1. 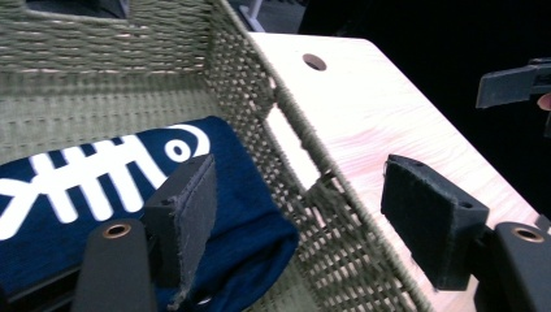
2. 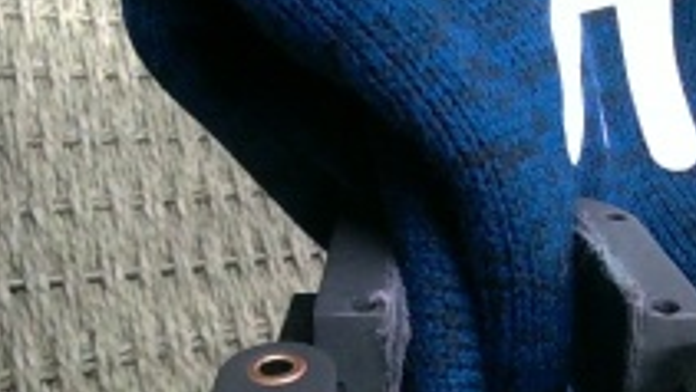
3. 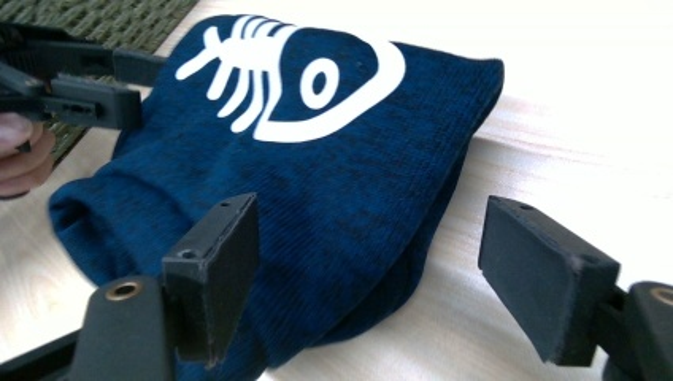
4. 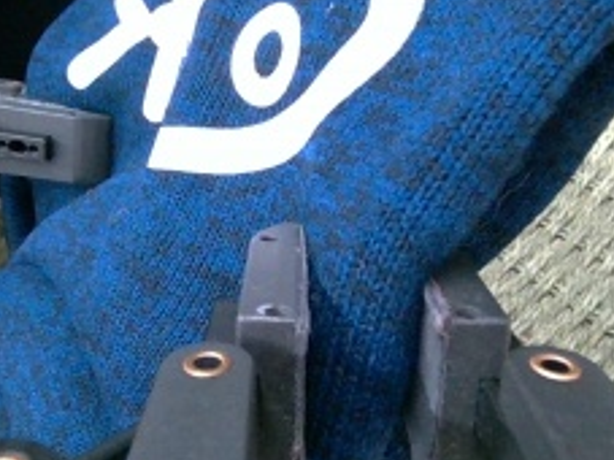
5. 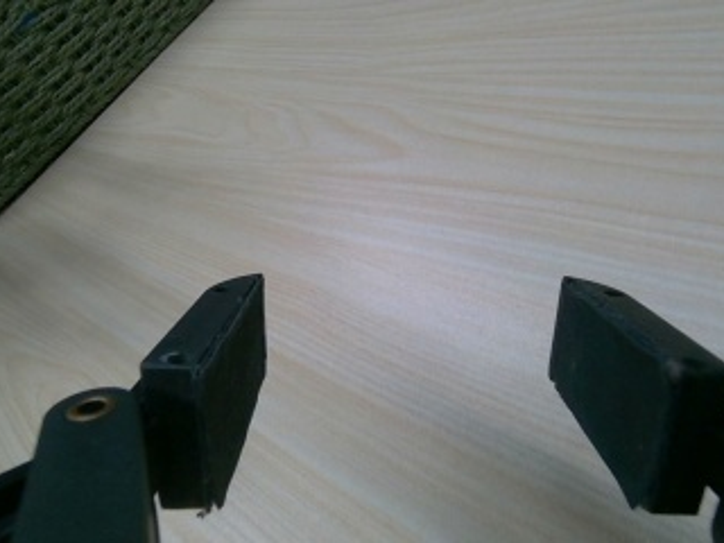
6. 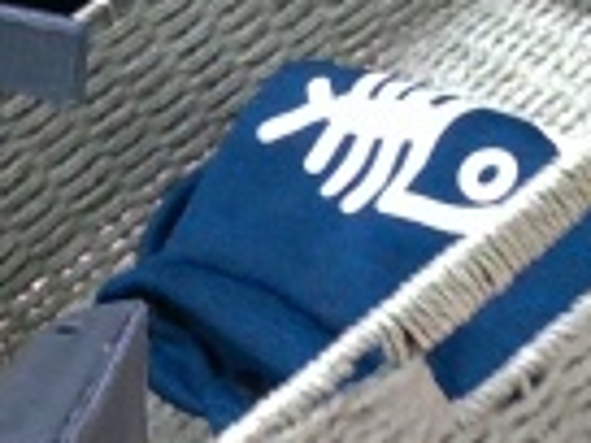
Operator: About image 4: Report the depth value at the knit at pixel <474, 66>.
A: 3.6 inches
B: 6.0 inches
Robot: A
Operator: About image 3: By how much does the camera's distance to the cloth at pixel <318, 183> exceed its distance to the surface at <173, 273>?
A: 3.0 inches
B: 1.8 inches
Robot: A
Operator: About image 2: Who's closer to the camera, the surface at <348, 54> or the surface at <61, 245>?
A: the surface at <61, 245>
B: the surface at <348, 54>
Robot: B
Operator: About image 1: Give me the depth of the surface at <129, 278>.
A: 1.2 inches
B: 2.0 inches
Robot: B
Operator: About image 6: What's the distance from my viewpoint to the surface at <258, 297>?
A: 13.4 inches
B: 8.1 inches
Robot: A
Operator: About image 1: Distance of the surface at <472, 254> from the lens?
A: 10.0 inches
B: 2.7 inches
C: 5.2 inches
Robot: B
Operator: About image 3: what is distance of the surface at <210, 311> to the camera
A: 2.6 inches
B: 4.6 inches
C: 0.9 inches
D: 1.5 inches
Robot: A
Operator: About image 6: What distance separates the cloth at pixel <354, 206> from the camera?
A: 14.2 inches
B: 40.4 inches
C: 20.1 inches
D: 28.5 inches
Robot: A
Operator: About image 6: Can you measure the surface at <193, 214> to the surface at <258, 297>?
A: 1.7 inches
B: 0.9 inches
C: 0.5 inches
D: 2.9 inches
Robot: D
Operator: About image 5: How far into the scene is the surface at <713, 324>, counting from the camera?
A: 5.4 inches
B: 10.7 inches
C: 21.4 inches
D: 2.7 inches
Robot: A
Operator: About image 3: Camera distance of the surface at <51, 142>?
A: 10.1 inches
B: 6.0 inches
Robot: A
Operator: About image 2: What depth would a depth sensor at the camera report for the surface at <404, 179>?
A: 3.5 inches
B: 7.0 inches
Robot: A
